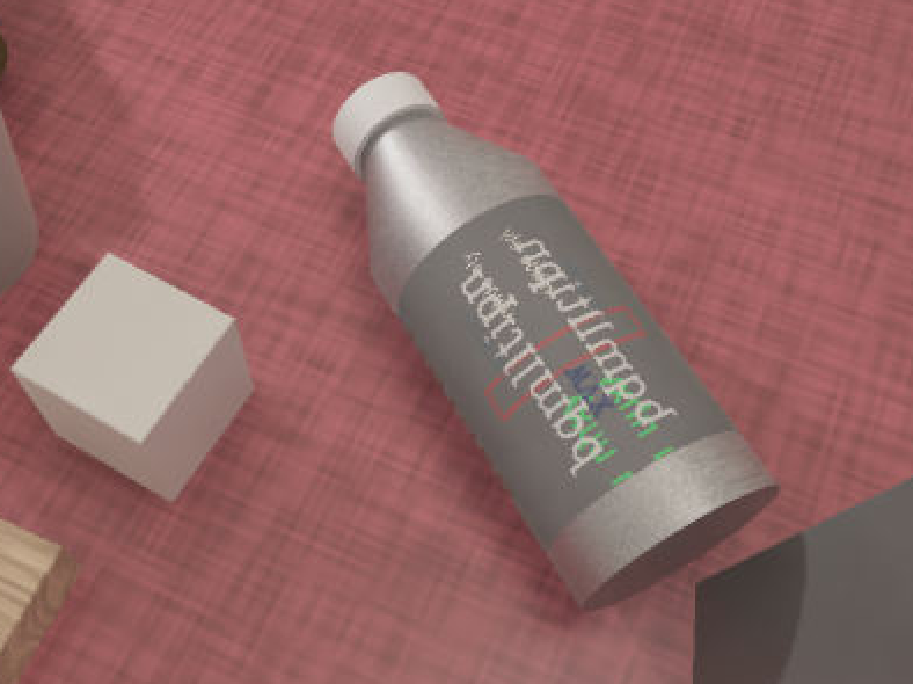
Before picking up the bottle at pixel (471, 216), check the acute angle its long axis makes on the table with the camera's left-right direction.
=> 60°
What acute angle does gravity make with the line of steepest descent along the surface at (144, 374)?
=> 90°
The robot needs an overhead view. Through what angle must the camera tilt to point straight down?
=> 30°
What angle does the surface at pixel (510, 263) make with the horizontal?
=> 10°
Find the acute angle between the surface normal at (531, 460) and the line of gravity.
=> 59°
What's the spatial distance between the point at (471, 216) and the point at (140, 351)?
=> 0.087 meters
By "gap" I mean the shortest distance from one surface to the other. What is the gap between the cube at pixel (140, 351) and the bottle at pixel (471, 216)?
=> 0.040 meters
